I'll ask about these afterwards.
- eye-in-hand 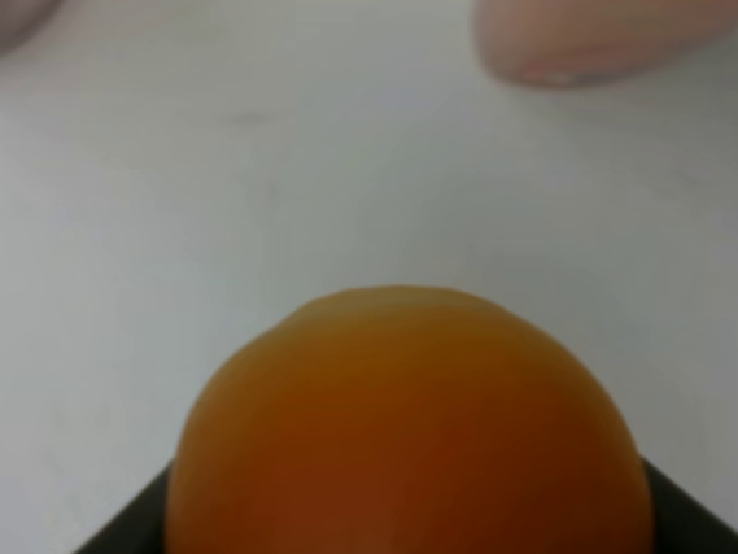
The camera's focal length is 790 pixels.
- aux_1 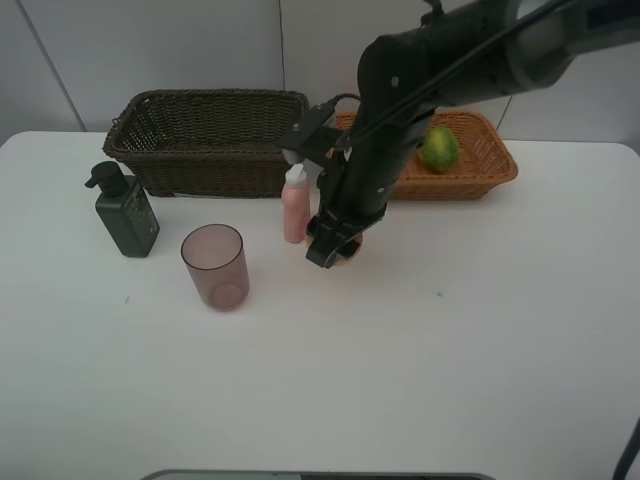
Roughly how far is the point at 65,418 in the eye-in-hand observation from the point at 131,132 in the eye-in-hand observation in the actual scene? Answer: 7.4 centimetres
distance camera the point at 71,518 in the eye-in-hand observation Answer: 20.8 centimetres
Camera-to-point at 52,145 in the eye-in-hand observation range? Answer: 19.3 centimetres
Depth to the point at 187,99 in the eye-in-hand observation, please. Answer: 19.2 centimetres
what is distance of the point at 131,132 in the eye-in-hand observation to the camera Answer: 19.3 centimetres
